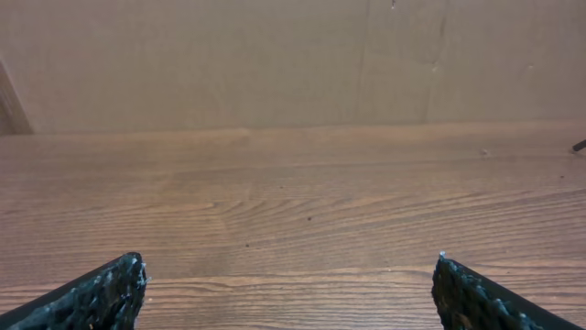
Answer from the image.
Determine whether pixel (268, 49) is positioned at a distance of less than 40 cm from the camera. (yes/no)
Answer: No
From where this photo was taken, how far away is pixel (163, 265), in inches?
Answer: 12.2 in
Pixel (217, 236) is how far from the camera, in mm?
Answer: 347 mm
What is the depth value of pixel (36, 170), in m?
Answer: 0.483 m
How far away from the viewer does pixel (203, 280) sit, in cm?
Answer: 29.3 cm
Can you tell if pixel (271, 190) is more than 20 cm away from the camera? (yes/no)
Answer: Yes
